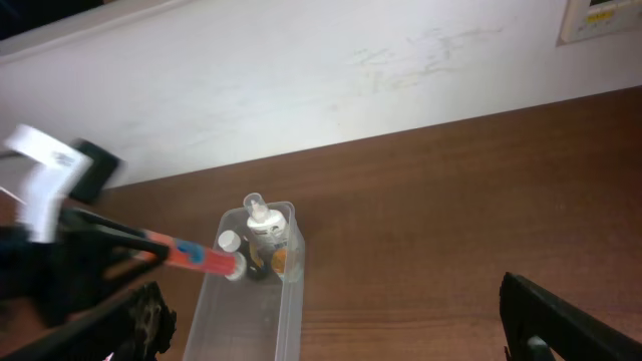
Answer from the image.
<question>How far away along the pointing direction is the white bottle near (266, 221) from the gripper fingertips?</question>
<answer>Something like 37.8 centimetres.</answer>
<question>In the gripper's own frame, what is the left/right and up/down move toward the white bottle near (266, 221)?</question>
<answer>It's 8.6 centimetres left and 20.8 centimetres down in the gripper's frame.</answer>
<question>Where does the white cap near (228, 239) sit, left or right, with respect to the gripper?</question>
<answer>Easy: left.</answer>
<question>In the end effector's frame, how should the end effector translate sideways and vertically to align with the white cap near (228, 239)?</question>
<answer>In the gripper's own frame, pointing the fingers straight at the white cap near (228, 239) calls for a shift of 14.2 centimetres left and 22.2 centimetres down.</answer>
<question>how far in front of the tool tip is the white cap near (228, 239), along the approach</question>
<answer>About 34.6 centimetres.</answer>
